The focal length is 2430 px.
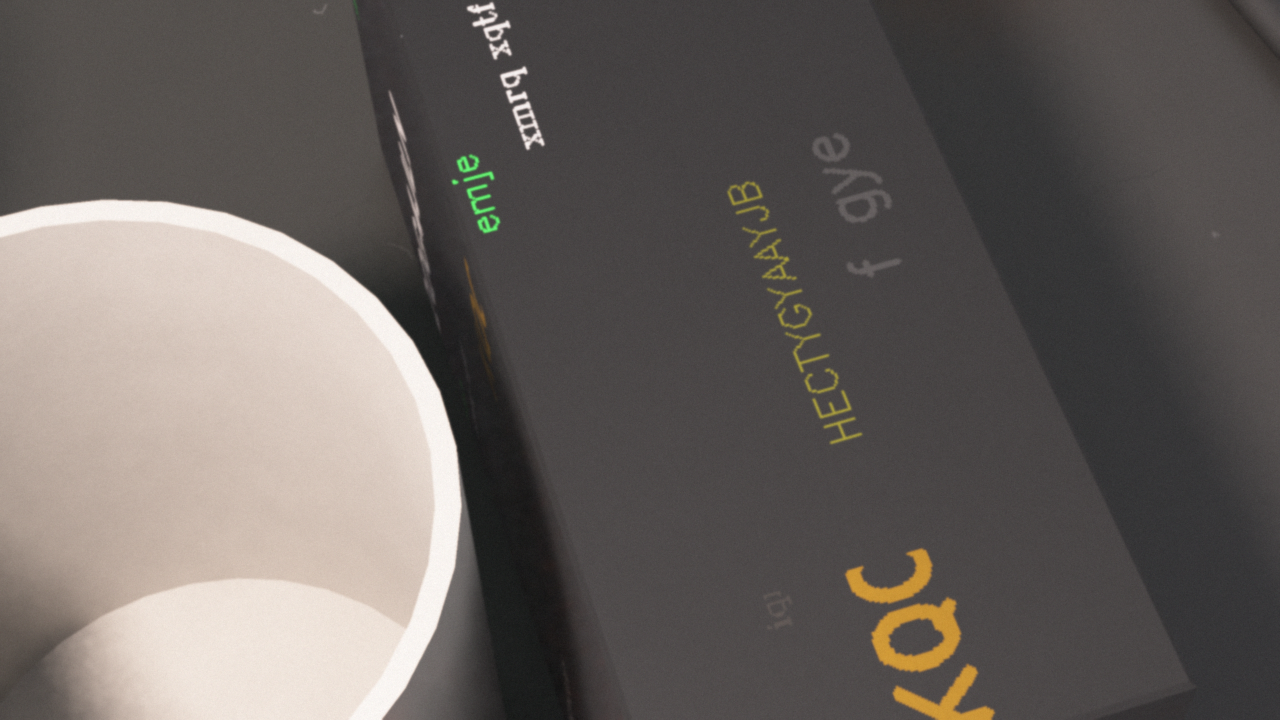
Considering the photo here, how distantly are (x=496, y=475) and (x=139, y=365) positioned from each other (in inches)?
2.63

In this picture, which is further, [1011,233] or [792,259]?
[1011,233]

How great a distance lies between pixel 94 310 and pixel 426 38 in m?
0.06

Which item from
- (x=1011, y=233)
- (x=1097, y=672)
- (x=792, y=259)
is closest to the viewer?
(x=1097, y=672)

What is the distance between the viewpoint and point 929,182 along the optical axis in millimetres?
318

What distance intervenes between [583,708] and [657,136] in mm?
80

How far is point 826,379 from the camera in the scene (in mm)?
303

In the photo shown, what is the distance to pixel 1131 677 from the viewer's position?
281 millimetres

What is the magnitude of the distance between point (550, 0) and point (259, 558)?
10.7 cm

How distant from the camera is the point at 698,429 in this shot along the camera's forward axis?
0.30 m

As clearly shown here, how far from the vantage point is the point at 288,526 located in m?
0.37

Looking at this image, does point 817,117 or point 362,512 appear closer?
point 817,117

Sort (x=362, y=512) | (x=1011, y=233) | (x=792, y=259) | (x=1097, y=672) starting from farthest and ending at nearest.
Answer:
1. (x=1011, y=233)
2. (x=362, y=512)
3. (x=792, y=259)
4. (x=1097, y=672)

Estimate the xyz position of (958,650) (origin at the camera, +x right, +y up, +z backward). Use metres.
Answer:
(0.037, -0.034, -0.284)

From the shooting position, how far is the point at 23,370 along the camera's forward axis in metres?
0.33

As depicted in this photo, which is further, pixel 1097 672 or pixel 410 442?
pixel 410 442

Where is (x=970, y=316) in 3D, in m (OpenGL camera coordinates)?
(0.042, 0.006, -0.307)

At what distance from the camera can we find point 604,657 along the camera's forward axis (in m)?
0.28

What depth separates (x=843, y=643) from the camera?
0.933ft

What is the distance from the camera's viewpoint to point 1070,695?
0.28 metres

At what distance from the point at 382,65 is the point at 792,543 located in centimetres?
12.3

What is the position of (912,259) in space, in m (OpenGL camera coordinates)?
(0.035, 0.013, -0.312)

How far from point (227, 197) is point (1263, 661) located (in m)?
0.20
